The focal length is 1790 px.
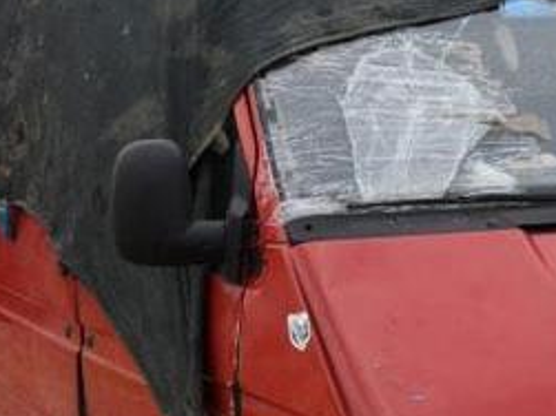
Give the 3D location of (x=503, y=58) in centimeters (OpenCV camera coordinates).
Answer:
(58, -38, 454)

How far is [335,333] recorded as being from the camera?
381 centimetres

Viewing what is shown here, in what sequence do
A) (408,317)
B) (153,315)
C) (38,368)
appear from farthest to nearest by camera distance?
1. (38,368)
2. (153,315)
3. (408,317)

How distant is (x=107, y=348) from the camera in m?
5.15

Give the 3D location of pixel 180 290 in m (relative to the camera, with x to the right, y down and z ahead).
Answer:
(-0.24, 0.21, 4.51)

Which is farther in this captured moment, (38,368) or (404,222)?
(38,368)

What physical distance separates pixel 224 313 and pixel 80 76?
1.26m

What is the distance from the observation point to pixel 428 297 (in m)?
3.86

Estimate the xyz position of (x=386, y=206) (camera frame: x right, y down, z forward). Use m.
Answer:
(0.25, 0.00, 4.18)

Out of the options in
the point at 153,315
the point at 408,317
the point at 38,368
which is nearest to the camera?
the point at 408,317

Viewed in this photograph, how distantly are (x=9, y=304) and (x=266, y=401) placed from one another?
2265 millimetres

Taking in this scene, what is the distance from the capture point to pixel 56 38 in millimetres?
5630

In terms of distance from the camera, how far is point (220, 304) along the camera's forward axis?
4354 mm

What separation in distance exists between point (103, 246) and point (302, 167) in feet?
2.97

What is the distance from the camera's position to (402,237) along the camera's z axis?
13.2ft

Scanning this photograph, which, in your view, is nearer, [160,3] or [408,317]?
[408,317]

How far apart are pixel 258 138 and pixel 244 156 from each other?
54mm

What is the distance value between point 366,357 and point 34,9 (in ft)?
8.50

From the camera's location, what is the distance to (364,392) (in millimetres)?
3675

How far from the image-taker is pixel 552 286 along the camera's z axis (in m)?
3.89

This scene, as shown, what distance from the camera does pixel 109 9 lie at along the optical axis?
5.25 meters

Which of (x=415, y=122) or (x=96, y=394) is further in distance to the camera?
(x=96, y=394)

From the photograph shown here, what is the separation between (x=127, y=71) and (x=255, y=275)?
104cm
